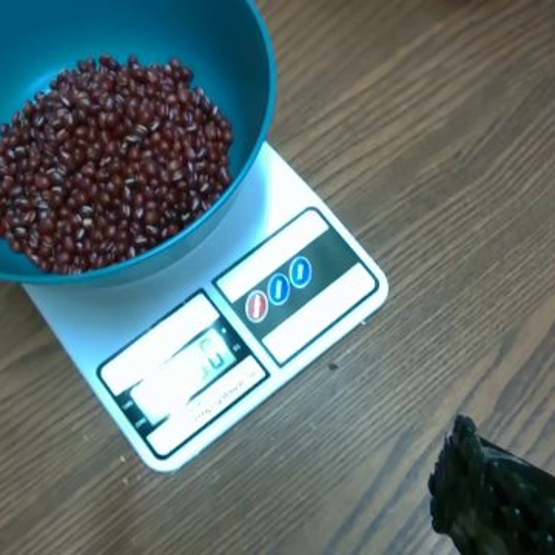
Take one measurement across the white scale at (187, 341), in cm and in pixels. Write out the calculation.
True span ~ 15.3 cm
Edges: (89, 385), (332, 213)
Apparent span = sqrt((332 - 89)**2 + (385 - 213)**2) = 298 px
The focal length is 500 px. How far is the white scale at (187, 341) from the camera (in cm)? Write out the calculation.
Distance from the camera = focal length * true span / apparent span = 500 * 15.3 / 298 = 25.7 cm
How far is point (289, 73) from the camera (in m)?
0.315
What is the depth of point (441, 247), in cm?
27.5
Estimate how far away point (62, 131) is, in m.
0.251
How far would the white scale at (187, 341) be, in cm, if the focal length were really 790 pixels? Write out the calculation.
Distance from the camera = focal length * true span / apparent span = 790 * 15.3 / 298 = 40.6 cm
